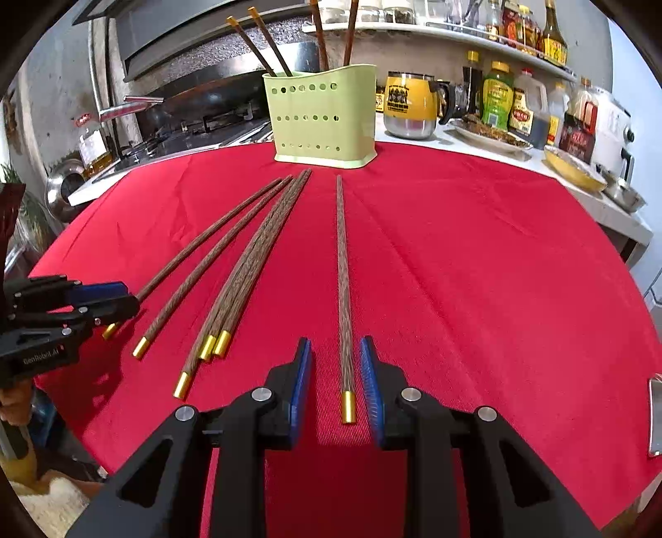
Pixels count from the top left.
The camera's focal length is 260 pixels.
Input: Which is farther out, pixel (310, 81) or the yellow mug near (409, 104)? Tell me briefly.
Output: The yellow mug near (409, 104) lies farther out.
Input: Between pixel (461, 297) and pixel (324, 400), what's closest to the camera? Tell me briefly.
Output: Pixel (324, 400) is closer to the camera.
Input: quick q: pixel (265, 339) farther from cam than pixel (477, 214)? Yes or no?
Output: No
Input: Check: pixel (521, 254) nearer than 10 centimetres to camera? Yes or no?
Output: No
